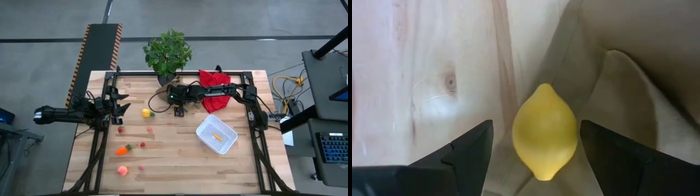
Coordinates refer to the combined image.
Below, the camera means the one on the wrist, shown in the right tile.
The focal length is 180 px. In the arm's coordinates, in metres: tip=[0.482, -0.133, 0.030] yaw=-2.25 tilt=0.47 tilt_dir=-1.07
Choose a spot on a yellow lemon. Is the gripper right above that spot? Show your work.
Yellow lemon: pixel (545, 130)
Going straight down, the gripper lands at: (542, 126)
Offset right in the image: about 0.000 m
Offset up in the image: about -0.002 m
Image right, in the arm's axes = (cos(yaw), sin(yaw)) = (cos(-2.25), sin(-2.25)) = (-0.628, -0.778)
Image up, in the arm's axes = (-sin(yaw), cos(yaw)) = (0.778, -0.628)
Move = offset right * image right + offset up * image up = 0.000 * (-0.628, -0.778) + (-0.002) * (0.778, -0.628) = (-0.002, 0.001) m
Goal = tip + move = (0.482, -0.133) + (-0.002, 0.001) = (0.480, -0.132) m
Distance to move = sqrt((-0.002)^2 + 0.001^2) = 0.002 m
Lined up (within 0.02 m)? 0.002 < 0.02, so yes
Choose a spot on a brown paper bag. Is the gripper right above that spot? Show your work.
Brown paper bag: pixel (624, 82)
Going straight down, the gripper lands at: (542, 126)
Offset right in the image: about 0.053 m
Offset up in the image: about 0.029 m
Image right, in the arm's axes = (cos(yaw), sin(yaw)) = (cos(-2.25), sin(-2.25)) = (-0.628, -0.778)
Image up, in the arm's axes = (-sin(yaw), cos(yaw)) = (0.778, -0.628)
Move = offset right * image right + offset up * image up = 0.053 * (-0.628, -0.778) + 0.029 * (0.778, -0.628) = (-0.011, -0.059) m
Goal = tip + move = (0.482, -0.133) + (-0.011, -0.059) = (0.471, -0.192) m
Distance to move = sqrt((-0.011)^2 + (-0.059)^2) = 0.060 m
Lined up (within 0.02 m)? 0.060 >= 0.02, so no
